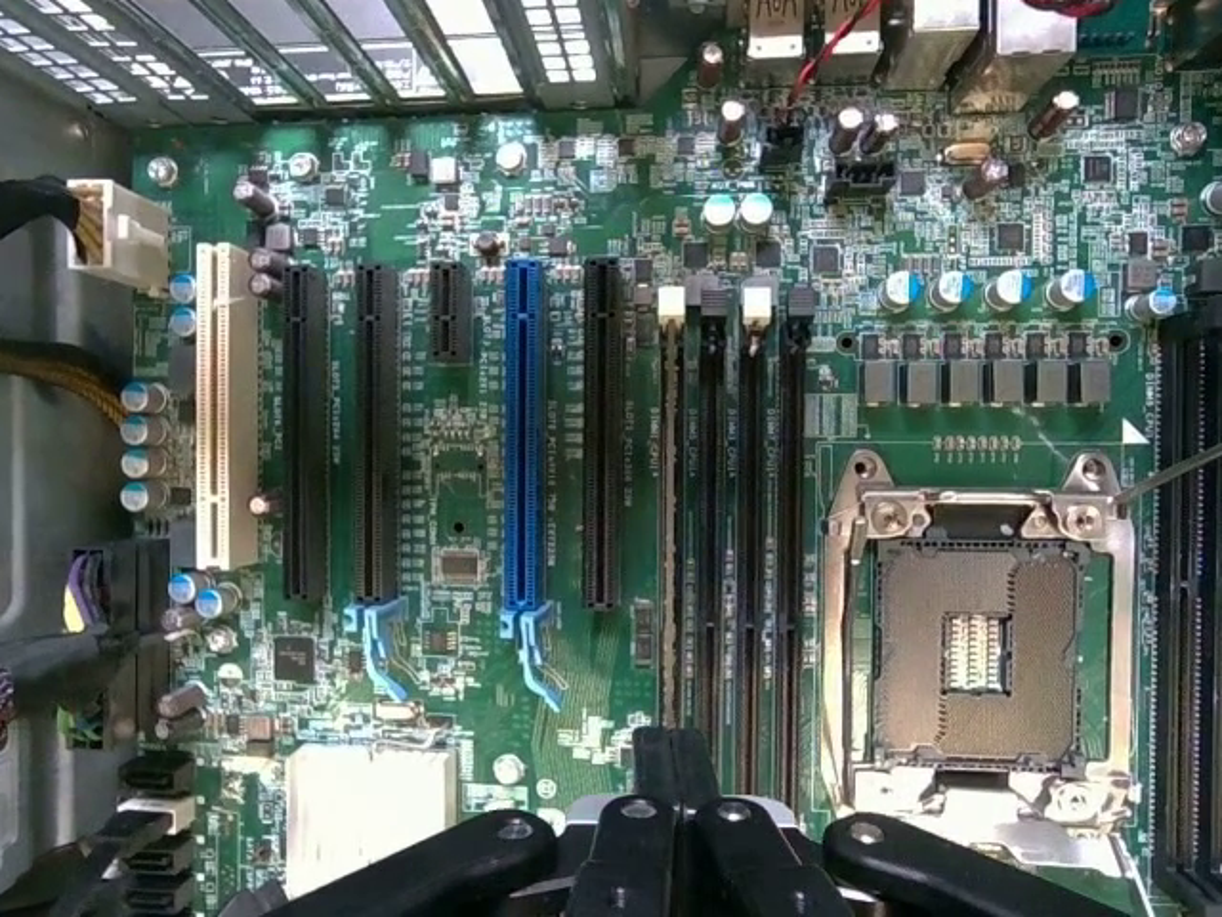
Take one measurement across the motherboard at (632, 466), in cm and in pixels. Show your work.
True span ≈ 26.9 cm
Edge pixels: (132, 467), (1157, 465)
Apparent span = √((1157 − 132)² + (467 − 465)²) = 1025 px
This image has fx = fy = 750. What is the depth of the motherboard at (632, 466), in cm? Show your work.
Depth = focal length × true span ÷ apparent span = 750 × 26.9 ÷ 1025 = 19.7 cm
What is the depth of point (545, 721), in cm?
20.4
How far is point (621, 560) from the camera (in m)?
0.201
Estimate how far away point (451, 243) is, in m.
0.205
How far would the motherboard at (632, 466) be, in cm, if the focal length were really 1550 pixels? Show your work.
Depth = focal length × true span ÷ apparent span = 1550 × 26.9 ÷ 1025 = 40.7 cm
